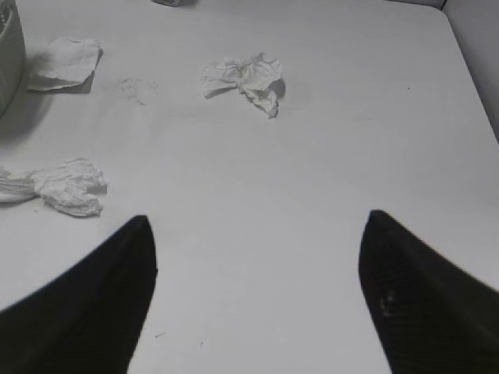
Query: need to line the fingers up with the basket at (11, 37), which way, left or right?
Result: left
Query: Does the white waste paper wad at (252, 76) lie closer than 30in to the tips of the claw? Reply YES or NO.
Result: YES.
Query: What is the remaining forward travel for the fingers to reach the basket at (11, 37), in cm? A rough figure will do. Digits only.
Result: 29
